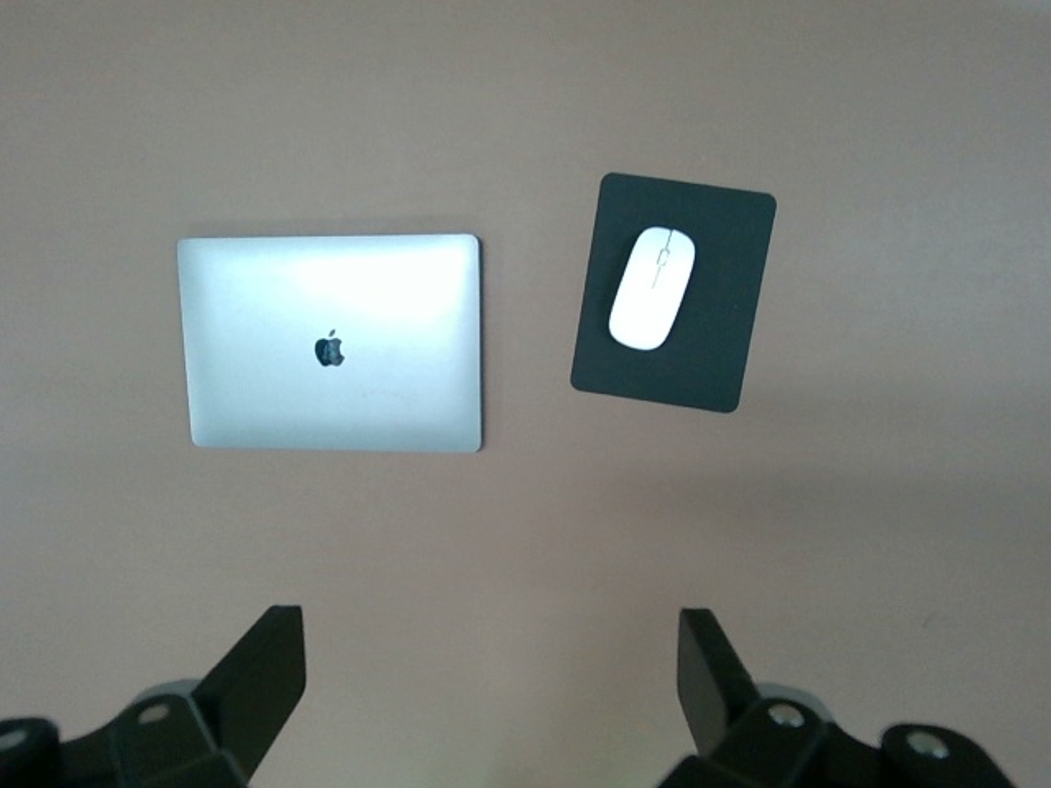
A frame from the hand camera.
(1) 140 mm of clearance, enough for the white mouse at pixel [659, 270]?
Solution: yes
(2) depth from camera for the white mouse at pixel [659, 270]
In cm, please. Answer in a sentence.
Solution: Measured from the camera, the white mouse at pixel [659, 270] is 58 cm away.
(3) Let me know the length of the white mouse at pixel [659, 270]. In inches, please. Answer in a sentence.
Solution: At full length, the white mouse at pixel [659, 270] measures close to 4 in.
